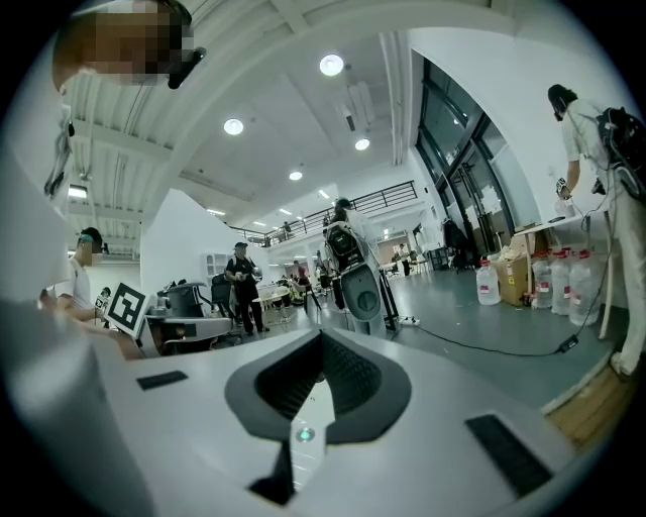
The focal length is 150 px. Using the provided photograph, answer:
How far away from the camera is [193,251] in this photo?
308.5cm

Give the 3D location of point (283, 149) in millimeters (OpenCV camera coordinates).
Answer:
(-1644, -4043, 5234)

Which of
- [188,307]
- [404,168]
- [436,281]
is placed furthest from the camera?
[404,168]

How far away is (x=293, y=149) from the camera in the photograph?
5.367 m

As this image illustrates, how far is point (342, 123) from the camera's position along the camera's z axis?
4438 millimetres

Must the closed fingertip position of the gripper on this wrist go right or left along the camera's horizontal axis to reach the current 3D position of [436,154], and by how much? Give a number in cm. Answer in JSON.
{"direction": "right", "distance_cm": 352.5}

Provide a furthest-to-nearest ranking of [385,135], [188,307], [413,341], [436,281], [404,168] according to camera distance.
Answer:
[404,168] > [385,135] > [436,281] > [188,307] > [413,341]

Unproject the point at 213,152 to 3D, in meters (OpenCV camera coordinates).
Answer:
(-4.080, -3.625, 4.205)

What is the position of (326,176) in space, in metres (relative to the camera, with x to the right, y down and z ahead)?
(0.106, -3.859, 7.256)

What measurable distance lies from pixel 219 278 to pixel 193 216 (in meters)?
2.414

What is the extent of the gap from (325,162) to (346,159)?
1007mm

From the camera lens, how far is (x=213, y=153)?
424.7cm

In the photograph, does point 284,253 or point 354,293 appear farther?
point 284,253

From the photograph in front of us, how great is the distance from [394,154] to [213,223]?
7.339 m

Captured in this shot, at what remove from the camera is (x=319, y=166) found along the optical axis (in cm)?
666.9

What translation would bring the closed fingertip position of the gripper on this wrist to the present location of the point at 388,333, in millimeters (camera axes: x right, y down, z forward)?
(746, 903, 1442)

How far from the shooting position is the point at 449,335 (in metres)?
1.074

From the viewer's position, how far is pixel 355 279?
126.0 centimetres

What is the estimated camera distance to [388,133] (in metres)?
4.818

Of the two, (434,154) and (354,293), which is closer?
(354,293)

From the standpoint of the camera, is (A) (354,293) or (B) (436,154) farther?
(B) (436,154)

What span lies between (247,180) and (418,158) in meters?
7.429

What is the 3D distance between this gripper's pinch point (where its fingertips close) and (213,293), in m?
2.991

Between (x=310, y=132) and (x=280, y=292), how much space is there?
560.3cm

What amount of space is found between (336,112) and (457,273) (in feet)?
20.201

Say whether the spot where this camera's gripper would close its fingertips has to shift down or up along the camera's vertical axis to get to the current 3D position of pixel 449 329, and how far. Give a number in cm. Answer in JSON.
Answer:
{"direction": "down", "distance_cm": 74.3}

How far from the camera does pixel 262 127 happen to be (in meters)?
4.004
